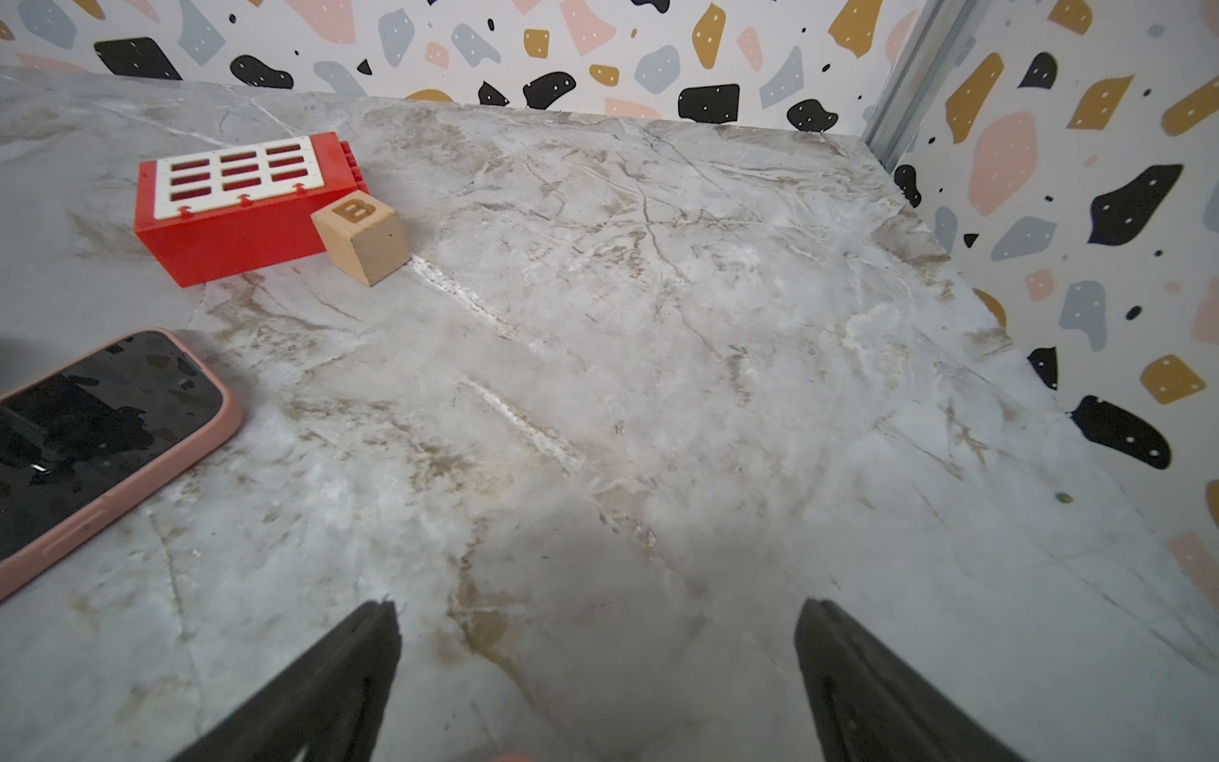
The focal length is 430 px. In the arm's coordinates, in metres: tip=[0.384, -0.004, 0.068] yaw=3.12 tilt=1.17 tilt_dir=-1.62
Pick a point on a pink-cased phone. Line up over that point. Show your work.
Pink-cased phone: at (120, 498)
Going straight down, the gripper lands at: (591, 667)
Offset right in the picture ~ -0.166 m
Offset up in the picture ~ 0.042 m
Picture right, in the arm's axes = (cos(yaw), sin(yaw)) = (cos(3.12), sin(3.12)) = (-1.000, 0.022)
Picture up, in the arm's axes = (-sin(yaw), cos(yaw)) = (-0.022, -1.000)
Move = offset right * picture right + offset up * picture up = -0.166 * (-1.000, 0.022) + 0.042 * (-0.022, -1.000) = (0.165, -0.046) m
New position = tip + move = (0.384, -0.004) + (0.165, -0.046) = (0.549, -0.050) m
Length of the move = sqrt(0.165**2 + (-0.046)**2) = 0.171 m
Lined up to begin with (within 0.02 m)? 0.171 >= 0.02, so no
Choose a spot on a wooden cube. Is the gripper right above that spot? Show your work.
Wooden cube: at (357, 226)
Going straight down, the gripper lands at: (591, 667)
Offset right in the picture ~ -0.120 m
Offset up in the picture ~ 0.163 m
Picture right, in the arm's axes = (cos(yaw), sin(yaw)) = (cos(3.12), sin(3.12)) = (-1.000, 0.022)
Picture up, in the arm's axes = (-sin(yaw), cos(yaw)) = (-0.022, -1.000)
Move = offset right * picture right + offset up * picture up = -0.120 * (-1.000, 0.022) + 0.163 * (-0.022, -1.000) = (0.116, -0.166) m
New position = tip + move = (0.384, -0.004) + (0.116, -0.166) = (0.500, -0.170) m
Length of the move = sqrt(0.116**2 + (-0.166)**2) = 0.203 m
Lined up (within 0.02 m)? 0.203 >= 0.02, so no
